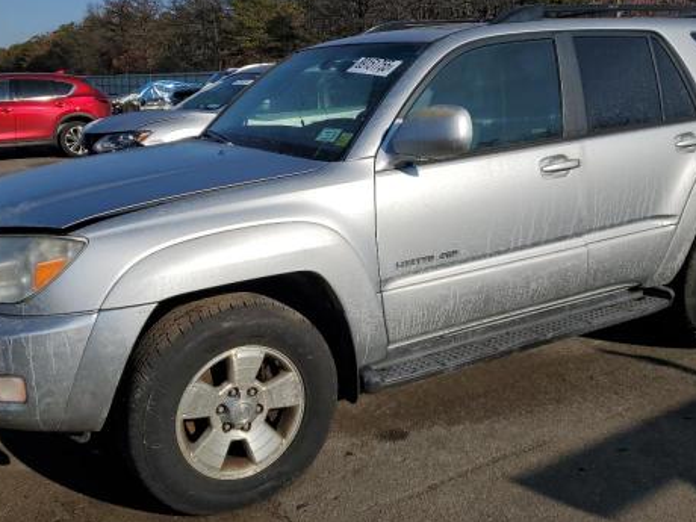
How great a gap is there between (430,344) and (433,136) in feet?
3.00

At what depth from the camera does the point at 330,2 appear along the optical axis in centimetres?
4351

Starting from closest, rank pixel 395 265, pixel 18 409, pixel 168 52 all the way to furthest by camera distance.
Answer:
pixel 18 409, pixel 395 265, pixel 168 52

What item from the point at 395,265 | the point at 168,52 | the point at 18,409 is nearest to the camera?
the point at 18,409

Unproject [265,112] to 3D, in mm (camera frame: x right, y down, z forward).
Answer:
(-416, -748, 4248)

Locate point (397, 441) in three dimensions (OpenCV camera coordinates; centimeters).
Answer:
(22, 81, 377)

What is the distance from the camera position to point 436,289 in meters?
3.53

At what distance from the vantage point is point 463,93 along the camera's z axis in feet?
12.3

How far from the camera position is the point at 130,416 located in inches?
115

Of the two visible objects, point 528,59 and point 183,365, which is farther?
point 528,59

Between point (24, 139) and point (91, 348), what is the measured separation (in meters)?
14.7

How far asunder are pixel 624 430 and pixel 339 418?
4.31ft

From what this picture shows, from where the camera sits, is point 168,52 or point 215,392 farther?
point 168,52

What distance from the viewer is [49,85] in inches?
657

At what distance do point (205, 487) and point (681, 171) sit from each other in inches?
112

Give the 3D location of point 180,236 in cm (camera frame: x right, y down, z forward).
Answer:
(-58, -8, 293)

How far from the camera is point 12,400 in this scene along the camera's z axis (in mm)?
2870

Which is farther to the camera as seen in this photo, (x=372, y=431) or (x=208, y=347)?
(x=372, y=431)

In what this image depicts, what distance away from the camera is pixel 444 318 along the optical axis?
11.8 feet

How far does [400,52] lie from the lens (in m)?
3.81

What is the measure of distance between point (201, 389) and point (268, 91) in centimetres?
194

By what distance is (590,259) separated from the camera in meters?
4.03
